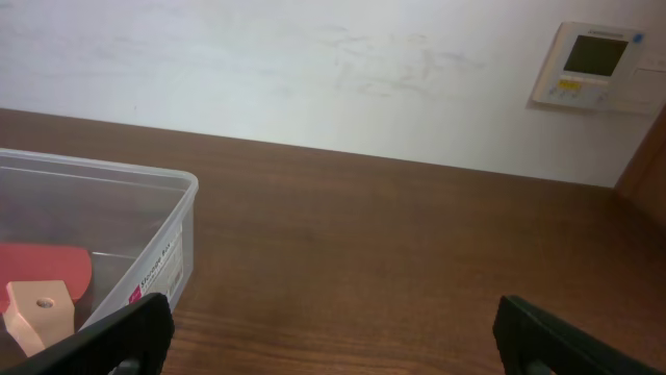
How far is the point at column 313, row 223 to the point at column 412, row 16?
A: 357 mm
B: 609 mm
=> A
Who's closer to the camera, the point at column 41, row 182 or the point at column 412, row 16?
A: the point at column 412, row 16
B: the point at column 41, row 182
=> B
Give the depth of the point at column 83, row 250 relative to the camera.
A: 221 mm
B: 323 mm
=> B
